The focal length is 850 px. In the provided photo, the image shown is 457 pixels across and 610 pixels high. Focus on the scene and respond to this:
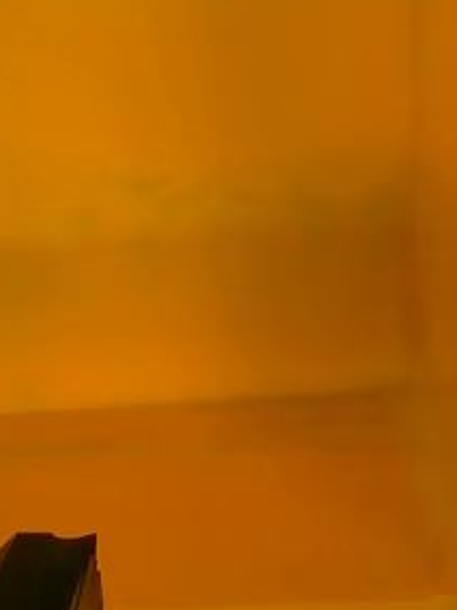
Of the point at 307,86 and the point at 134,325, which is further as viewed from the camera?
the point at 134,325

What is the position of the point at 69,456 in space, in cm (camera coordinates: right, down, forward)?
(-4.2, 4.0, 24.1)

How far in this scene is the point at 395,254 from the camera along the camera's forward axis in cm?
22.0

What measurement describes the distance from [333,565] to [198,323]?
7.0cm

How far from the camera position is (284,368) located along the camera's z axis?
24.1 cm

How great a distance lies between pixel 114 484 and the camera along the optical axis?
0.231m

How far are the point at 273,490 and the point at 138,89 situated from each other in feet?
0.348

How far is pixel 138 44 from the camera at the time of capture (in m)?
0.193

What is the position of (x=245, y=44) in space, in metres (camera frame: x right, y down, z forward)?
(0.004, -0.061, 0.192)

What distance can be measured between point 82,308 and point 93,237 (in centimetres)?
2.2

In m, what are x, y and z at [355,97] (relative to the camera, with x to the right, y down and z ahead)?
(0.030, -0.050, 0.198)

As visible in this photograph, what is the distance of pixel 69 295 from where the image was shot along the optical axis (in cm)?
23.1

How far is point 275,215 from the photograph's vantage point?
0.216m

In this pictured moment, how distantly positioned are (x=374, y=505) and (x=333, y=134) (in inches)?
3.61

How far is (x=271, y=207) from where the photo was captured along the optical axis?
21.5cm

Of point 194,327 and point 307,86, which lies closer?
point 307,86

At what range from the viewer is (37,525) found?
0.731 ft

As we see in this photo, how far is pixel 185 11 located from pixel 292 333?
0.092 meters

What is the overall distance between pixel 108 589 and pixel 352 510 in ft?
0.196

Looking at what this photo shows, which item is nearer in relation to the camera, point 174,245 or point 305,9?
point 305,9

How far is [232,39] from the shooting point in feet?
0.628
